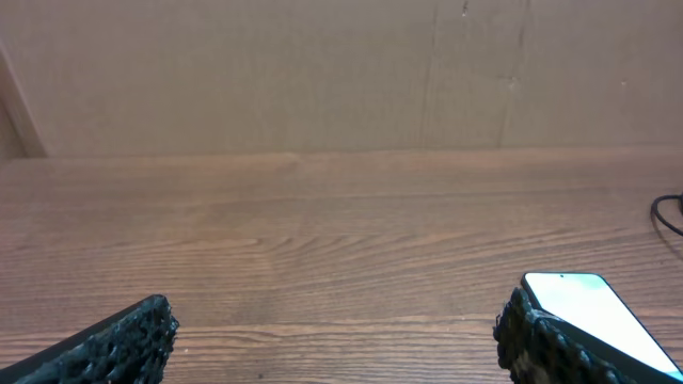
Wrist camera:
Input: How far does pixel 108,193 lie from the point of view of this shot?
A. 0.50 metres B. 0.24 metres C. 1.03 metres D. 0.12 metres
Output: A
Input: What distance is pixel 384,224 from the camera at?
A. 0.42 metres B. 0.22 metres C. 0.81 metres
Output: A
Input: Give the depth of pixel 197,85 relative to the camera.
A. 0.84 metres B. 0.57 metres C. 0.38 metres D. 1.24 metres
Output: B
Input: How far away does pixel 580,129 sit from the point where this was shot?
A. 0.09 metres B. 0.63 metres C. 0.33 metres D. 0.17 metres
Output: B
